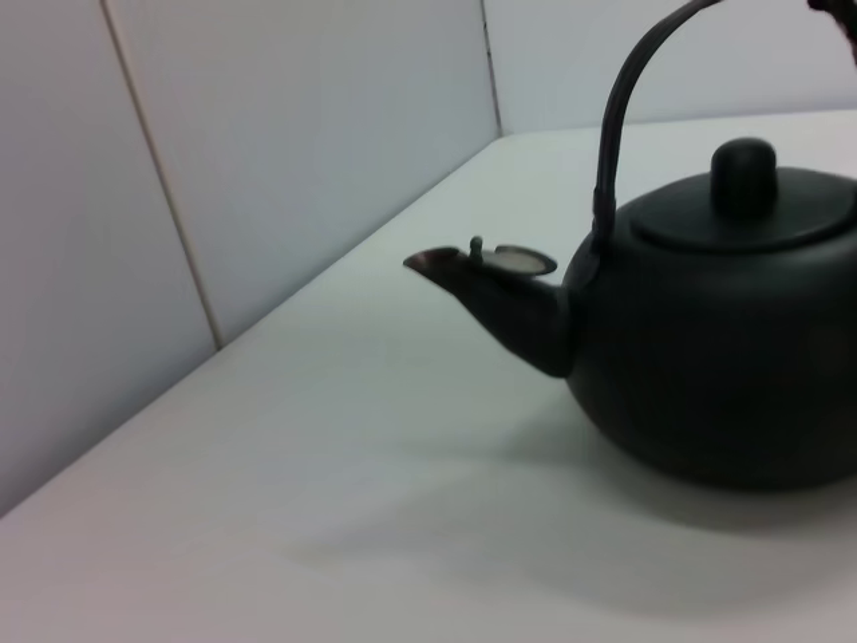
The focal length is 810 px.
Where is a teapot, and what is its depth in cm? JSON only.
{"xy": [723, 363], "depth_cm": 24.8}
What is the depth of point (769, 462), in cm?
25.6
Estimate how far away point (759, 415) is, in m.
0.249
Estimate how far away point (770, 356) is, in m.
0.243
